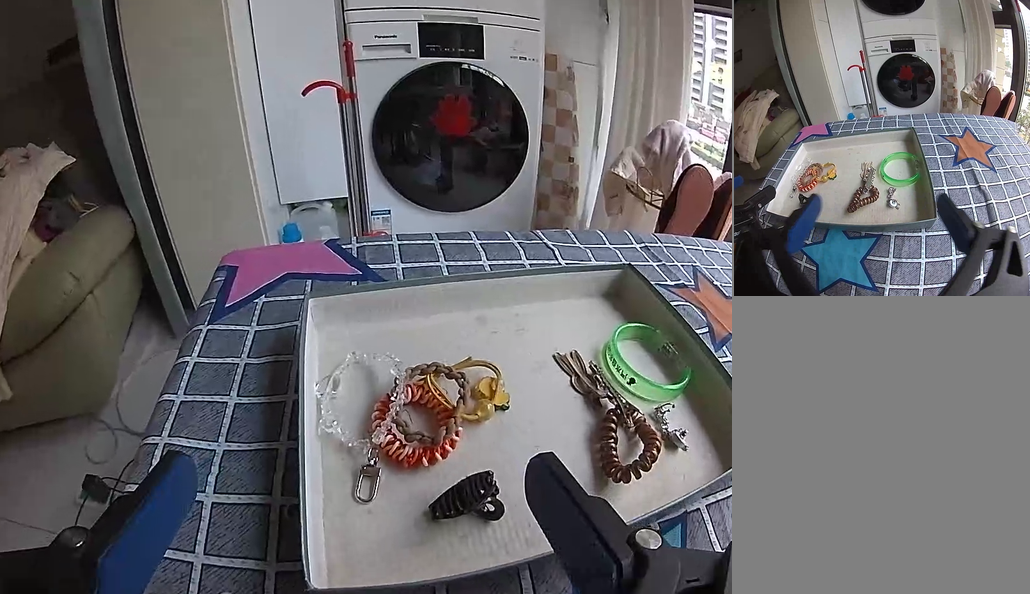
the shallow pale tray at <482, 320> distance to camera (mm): 301
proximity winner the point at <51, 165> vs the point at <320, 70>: point at <51, 165>
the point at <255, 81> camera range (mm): 992
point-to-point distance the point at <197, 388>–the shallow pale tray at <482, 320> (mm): 225
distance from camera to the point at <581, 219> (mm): 1370
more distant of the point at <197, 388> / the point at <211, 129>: point at <211, 129>
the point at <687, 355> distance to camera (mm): 228
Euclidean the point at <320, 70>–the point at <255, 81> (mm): 186
